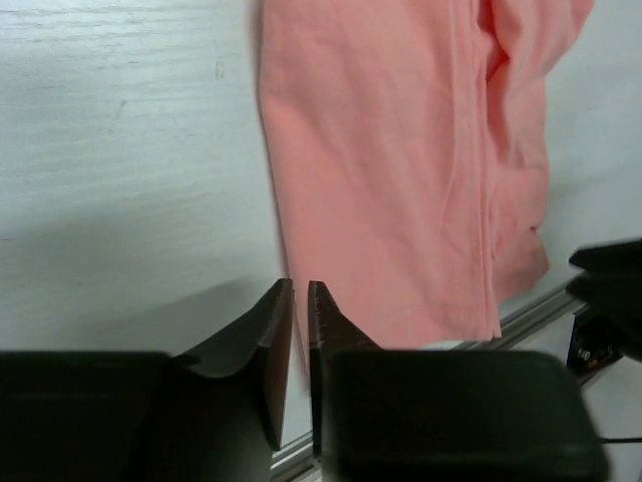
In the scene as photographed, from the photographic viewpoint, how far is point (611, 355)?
0.44 m

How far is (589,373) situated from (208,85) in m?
0.49

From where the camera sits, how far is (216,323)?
18.0 centimetres

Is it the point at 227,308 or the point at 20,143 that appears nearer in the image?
the point at 20,143

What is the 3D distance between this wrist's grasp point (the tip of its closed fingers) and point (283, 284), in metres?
0.01

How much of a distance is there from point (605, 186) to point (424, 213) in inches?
9.39

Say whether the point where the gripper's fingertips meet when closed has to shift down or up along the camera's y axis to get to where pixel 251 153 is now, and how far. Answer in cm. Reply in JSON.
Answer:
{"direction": "up", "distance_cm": 5.6}

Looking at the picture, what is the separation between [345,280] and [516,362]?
0.593ft

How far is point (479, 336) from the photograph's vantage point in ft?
0.87

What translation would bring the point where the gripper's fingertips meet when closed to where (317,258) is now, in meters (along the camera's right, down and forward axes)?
(0.007, -0.010, 0.052)

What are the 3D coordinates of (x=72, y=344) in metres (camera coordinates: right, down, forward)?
(-0.092, 0.038, 0.150)

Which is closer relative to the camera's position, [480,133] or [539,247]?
[480,133]

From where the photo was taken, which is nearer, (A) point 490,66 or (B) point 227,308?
(B) point 227,308

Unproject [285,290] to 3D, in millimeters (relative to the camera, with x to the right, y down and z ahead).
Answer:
(-9, 15, 130)

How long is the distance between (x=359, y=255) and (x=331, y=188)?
0.04 metres

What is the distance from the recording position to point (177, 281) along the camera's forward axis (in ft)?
0.54

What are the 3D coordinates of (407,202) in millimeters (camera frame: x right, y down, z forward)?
(54, -24, 225)

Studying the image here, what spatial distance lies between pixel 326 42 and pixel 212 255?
107mm

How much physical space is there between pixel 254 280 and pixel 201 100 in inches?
3.20

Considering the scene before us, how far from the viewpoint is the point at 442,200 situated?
0.24 metres

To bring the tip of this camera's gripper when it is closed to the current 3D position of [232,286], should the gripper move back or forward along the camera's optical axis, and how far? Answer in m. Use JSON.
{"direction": "forward", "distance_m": 0.030}

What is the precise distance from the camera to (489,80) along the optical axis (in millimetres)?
230

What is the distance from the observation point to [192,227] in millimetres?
163

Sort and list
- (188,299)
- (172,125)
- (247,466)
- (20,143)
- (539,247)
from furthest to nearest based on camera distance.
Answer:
1. (539,247)
2. (188,299)
3. (172,125)
4. (20,143)
5. (247,466)

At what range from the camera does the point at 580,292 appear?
23.8cm

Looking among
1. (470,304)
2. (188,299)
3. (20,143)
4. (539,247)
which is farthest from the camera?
(539,247)

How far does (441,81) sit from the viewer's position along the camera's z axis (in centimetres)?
21.6
